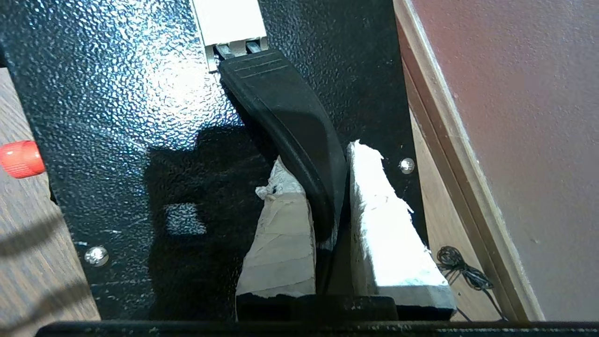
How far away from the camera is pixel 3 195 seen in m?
0.39

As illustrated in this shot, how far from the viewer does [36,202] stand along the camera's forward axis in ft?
1.31

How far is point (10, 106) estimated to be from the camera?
0.40 metres

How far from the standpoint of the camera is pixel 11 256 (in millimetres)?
391

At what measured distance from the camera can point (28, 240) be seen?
1.298ft

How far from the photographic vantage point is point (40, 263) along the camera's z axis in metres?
0.40

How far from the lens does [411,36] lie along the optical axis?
418 millimetres

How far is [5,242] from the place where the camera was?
39.0 cm

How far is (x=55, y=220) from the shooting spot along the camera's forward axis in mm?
405
